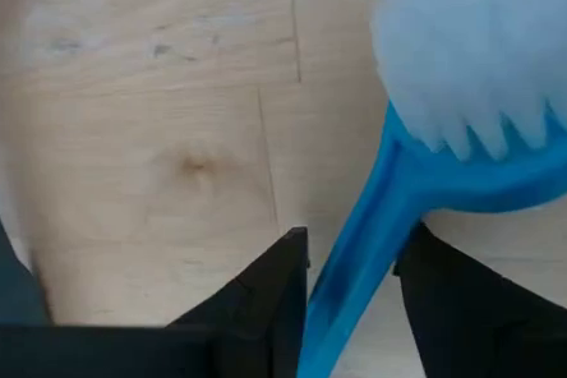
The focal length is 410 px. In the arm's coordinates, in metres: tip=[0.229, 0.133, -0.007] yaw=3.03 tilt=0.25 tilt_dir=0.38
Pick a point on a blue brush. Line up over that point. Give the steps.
Blue brush: at (411, 215)
Going straight down, the gripper lands at: (350, 241)
Gap right in the image ≈ 0.014 m
Gap up in the image ≈ 0.023 m
Image right, in the arm's axes = (cos(yaw), sin(yaw)) = (cos(3.03), sin(3.03)) = (-0.994, 0.111)
Image up, in the arm's axes = (-sin(yaw), cos(yaw)) = (-0.111, -0.994)
Move = gap right * image right + gap up * image up = 0.014 * (-0.994, 0.111) + 0.023 * (-0.111, -0.994) = (-0.016, -0.021) m
New position = tip + move = (0.229, 0.133) + (-0.016, -0.021) = (0.213, 0.112) m
Length of the move = sqrt((-0.016)^2 + (-0.021)^2) = 0.026 m
Lined up before moving (within 0.02 m)? 0.026 >= 0.02, so no
